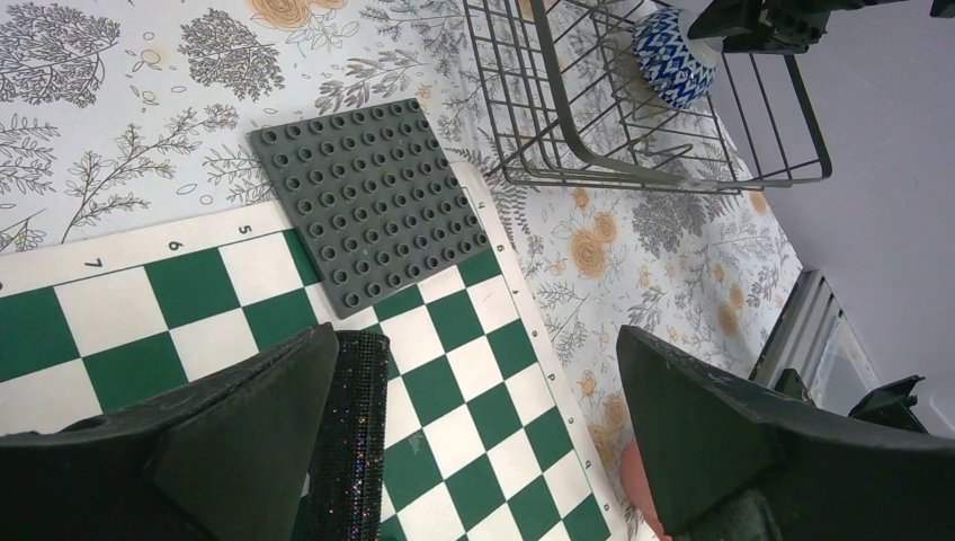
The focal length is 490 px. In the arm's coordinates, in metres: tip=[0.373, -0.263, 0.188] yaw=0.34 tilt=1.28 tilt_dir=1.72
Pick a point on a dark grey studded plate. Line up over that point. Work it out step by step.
Dark grey studded plate: at (356, 166)
Spot straight below the gripper: (318, 390)
Gap right in the image: about 0.003 m
Gap up in the image: about 0.145 m
Image right, in the arm's axes = (cos(yaw), sin(yaw)) = (cos(0.34), sin(0.34)) = (0.943, 0.333)
Image up, in the arm's axes = (-sin(yaw), cos(yaw)) = (-0.333, 0.943)
Move = gap right * image right + gap up * image up = 0.003 * (0.943, 0.333) + 0.145 * (-0.333, 0.943) = (-0.045, 0.138) m
New position = tip + move = (0.373, -0.263) + (-0.045, 0.138) = (0.328, -0.125) m
Distance to move = sqrt((-0.045)^2 + 0.138^2) = 0.145 m
Lined up before moving (within 0.02 m)? 0.145 >= 0.02, so no
